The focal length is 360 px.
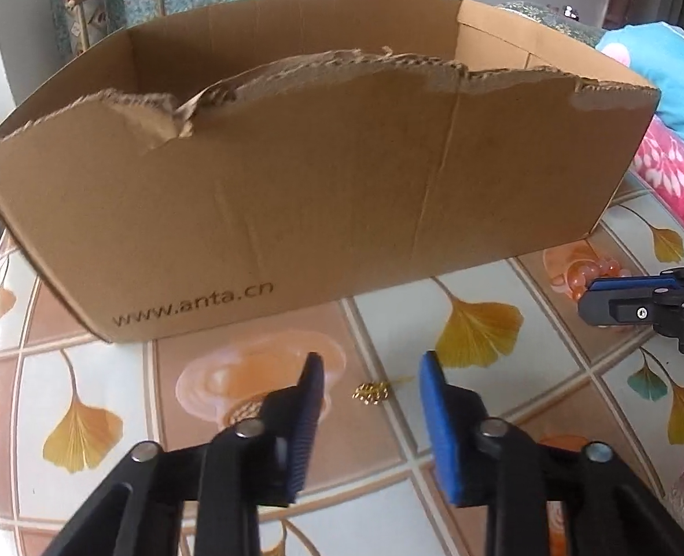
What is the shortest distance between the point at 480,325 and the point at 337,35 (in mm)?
258

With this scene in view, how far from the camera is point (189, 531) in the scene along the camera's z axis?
0.329 ft

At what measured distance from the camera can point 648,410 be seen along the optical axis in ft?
0.393

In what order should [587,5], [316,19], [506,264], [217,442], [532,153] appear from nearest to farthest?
1. [217,442]
2. [532,153]
3. [506,264]
4. [316,19]
5. [587,5]

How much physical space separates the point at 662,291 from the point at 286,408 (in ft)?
0.514

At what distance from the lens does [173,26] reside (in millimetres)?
207

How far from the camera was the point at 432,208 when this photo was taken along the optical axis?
0.135 metres

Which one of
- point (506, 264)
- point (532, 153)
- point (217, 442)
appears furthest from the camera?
point (506, 264)

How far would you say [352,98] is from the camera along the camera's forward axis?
0.090m

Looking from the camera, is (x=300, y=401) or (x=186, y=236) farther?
(x=186, y=236)

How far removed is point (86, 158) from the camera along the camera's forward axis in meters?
0.078

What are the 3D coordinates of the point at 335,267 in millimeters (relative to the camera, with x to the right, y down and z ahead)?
(-3, -4, 148)

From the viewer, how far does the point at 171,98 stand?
7.4 cm

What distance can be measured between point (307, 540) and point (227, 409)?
0.062 metres

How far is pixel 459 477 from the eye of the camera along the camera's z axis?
0.063 meters

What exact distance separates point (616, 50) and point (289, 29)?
46.6cm

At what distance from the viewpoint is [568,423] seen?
0.124 m

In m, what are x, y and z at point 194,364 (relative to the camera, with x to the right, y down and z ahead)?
(-0.066, 0.038, 0.146)

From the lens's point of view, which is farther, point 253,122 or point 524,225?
point 524,225

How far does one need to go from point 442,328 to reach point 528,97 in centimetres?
10.6

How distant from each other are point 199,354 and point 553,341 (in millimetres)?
168

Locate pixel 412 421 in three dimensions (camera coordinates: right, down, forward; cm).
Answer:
(2.7, 5.7, 13.1)
